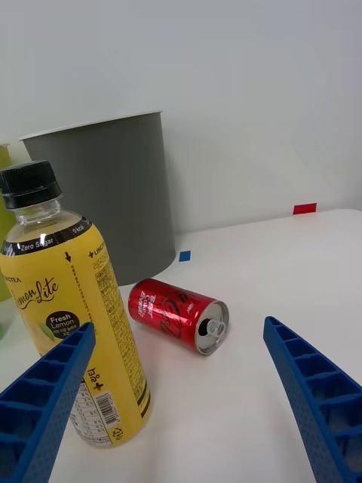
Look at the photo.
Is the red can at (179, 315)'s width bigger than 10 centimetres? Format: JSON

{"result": false}

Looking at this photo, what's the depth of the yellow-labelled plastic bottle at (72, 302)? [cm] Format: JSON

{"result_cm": 16.8}

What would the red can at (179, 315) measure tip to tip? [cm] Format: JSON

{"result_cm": 11.4}

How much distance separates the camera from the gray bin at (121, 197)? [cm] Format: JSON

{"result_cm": 39.2}

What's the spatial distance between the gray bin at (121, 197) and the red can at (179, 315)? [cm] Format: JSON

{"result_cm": 18.6}

